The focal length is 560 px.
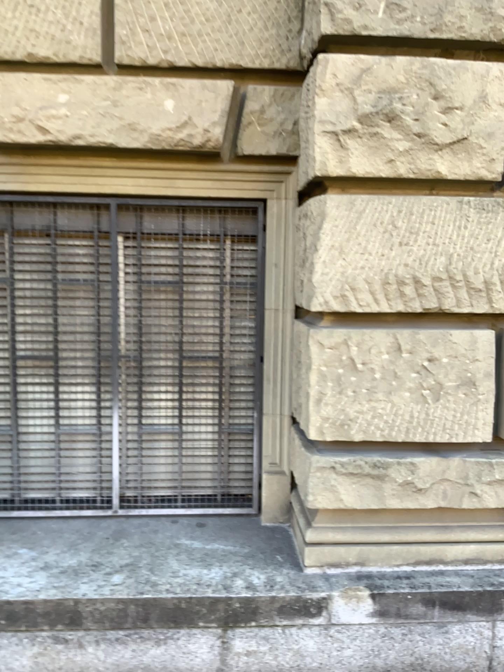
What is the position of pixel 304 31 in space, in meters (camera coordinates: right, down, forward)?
(0.23, -1.27, 2.41)

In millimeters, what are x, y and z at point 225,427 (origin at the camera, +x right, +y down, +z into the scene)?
(-126, 497, 2811)

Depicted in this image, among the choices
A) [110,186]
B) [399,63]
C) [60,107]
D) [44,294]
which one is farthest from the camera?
[44,294]

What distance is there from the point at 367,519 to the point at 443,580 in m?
0.36

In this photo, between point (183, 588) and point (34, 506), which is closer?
point (183, 588)

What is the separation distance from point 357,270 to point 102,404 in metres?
1.43

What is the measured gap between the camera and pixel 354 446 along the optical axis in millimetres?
2230

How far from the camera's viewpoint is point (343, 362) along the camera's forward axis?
85.8 inches

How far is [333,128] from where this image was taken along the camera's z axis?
210cm

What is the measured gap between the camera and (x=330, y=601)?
2160 millimetres

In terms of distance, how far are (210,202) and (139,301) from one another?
59cm

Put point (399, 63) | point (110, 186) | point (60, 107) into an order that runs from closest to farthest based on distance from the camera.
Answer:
point (399, 63) < point (60, 107) < point (110, 186)

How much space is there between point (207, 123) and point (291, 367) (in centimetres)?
114

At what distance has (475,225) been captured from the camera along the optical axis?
2152mm

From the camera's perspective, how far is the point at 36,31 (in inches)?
93.2

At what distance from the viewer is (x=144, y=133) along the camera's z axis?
2.37 metres

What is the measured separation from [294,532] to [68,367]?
4.34ft

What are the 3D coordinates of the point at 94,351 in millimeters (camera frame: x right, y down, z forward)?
(-763, 113, 2738)

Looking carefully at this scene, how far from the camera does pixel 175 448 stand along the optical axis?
2826mm

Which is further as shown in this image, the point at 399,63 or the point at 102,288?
the point at 102,288

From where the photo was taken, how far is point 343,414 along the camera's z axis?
86.2 inches

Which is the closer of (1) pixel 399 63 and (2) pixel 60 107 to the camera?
(1) pixel 399 63

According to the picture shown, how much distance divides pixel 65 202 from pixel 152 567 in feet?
5.42
